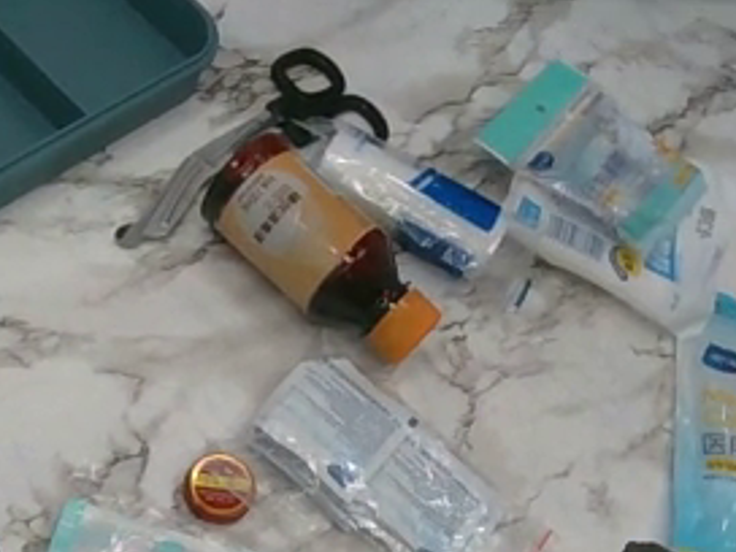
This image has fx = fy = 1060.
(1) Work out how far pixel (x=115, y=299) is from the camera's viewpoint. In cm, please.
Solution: 41.2 centimetres.
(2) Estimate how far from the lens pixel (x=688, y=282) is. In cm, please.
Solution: 49.5 centimetres.
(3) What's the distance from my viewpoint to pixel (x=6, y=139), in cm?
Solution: 43.2 centimetres.
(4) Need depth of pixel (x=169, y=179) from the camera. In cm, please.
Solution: 45.1 centimetres.
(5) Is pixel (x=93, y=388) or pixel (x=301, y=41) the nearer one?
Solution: Pixel (x=93, y=388).
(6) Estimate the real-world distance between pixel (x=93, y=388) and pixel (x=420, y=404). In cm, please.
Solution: 13.1 centimetres.
